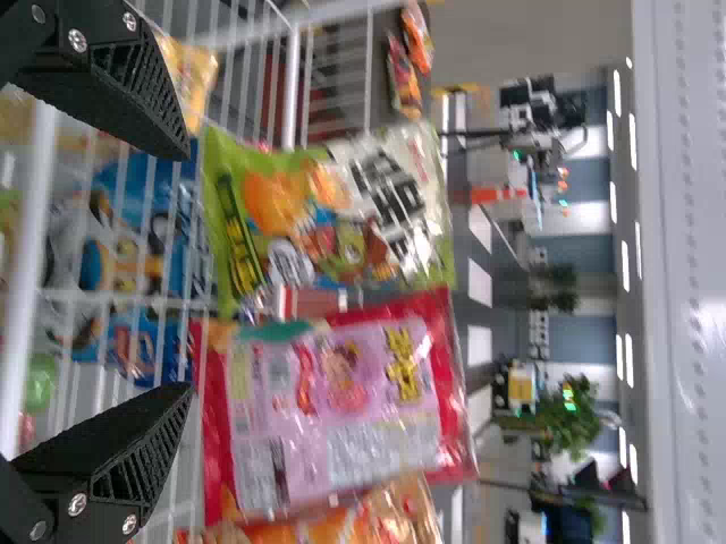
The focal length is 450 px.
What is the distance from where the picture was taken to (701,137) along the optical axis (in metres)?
0.336

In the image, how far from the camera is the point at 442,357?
0.400 m

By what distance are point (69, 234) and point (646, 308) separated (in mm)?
530

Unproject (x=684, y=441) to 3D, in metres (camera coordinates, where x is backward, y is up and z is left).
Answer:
(-0.309, -0.121, -0.221)

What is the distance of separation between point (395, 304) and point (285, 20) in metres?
0.356

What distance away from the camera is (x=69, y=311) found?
0.443 metres

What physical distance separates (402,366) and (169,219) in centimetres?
27.3

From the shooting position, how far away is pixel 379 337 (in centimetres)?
39.4

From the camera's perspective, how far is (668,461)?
312 mm

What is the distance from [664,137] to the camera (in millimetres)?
347

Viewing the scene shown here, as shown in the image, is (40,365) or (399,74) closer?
(40,365)

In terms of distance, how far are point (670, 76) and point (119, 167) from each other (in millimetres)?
512

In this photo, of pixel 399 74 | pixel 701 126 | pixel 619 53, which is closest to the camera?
pixel 701 126

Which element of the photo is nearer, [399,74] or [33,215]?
[33,215]

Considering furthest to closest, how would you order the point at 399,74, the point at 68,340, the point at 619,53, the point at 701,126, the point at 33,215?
1. the point at 619,53
2. the point at 399,74
3. the point at 68,340
4. the point at 701,126
5. the point at 33,215

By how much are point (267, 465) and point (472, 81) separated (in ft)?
8.014

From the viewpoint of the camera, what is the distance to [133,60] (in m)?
0.122

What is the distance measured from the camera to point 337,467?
0.372 m

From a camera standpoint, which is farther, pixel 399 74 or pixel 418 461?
pixel 399 74

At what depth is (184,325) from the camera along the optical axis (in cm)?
44.2

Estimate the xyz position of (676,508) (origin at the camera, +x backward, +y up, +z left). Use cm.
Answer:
(-30.6, -16.6, -21.3)

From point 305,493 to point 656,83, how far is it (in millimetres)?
440

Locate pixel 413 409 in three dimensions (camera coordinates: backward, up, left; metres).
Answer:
(-0.385, -0.121, -0.039)
